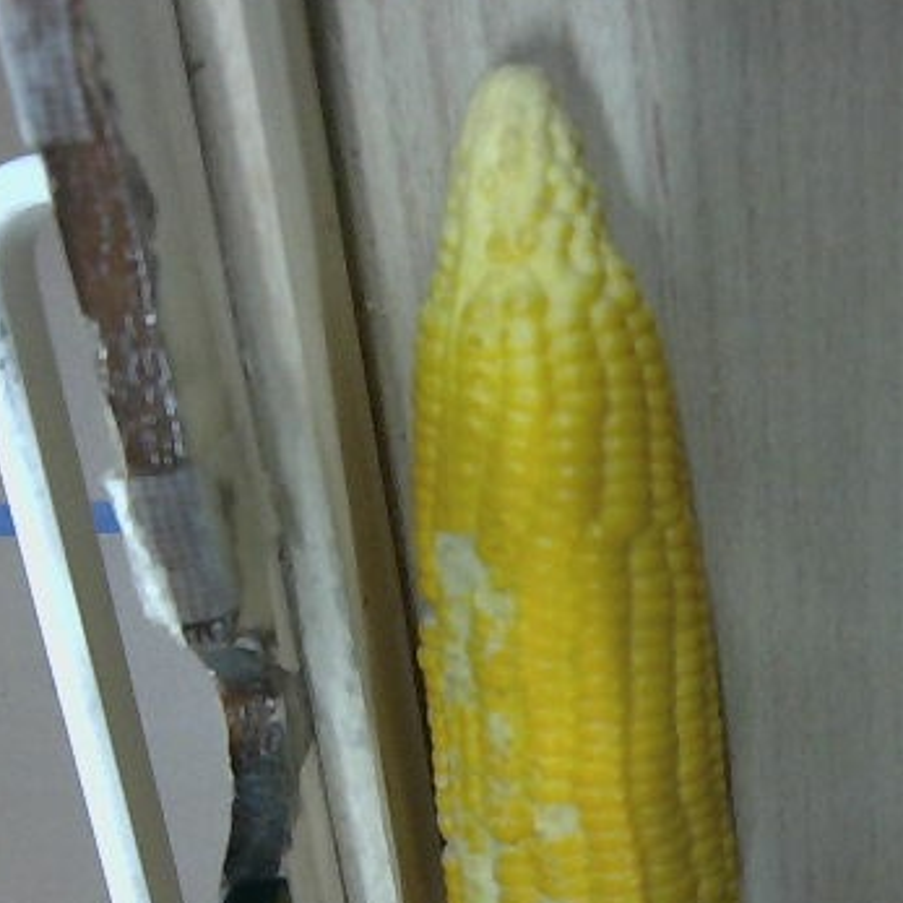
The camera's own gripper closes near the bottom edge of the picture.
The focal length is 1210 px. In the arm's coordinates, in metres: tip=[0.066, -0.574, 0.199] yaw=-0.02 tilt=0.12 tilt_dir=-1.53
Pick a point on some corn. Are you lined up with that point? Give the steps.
Corn: pixel (566, 638)
Spot straight below the gripper: (640, 814)
Offset right in the picture ~ -0.011 m
Offset up in the picture ~ 0.029 m
Picture right, in the arm's axes = (cos(yaw), sin(yaw)) = (cos(-0.02), sin(-0.02)) = (1.000, -0.020)
Picture up, in the arm's axes = (-sin(yaw), cos(yaw)) = (0.020, 1.000)
Move = offset right * picture right + offset up * picture up = -0.011 * (1.000, -0.020) + 0.029 * (0.020, 1.000) = (-0.010, 0.029) m
Target = tip + move = (0.066, -0.574) + (-0.010, 0.029) = (0.056, -0.545) m
Distance to move = sqrt((-0.010)**2 + 0.029**2) = 0.031 m
Lined up (within 0.02 m)? 0.031 >= 0.02, so no
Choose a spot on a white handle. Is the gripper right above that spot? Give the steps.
White handle: pixel (6, 214)
Spot straight below the gripper: (640, 814)
Offset right in the picture ~ -0.091 m
Offset up in the picture ~ 0.090 m
Picture right, in the arm's axes = (cos(yaw), sin(yaw)) = (cos(-0.02), sin(-0.02)) = (1.000, -0.020)
Picture up, in the arm's axes = (-sin(yaw), cos(yaw)) = (0.020, 1.000)
Move = offset right * picture right + offset up * picture up = -0.091 * (1.000, -0.020) + 0.090 * (0.020, 1.000) = (-0.089, 0.092) m
Target = tip + move = (0.066, -0.574) + (-0.089, 0.092) = (-0.023, -0.482) m
Distance to move = sqrt((-0.089)**2 + 0.092**2) = 0.128 m
Lined up (within 0.02 m)? 0.128 >= 0.02, so no
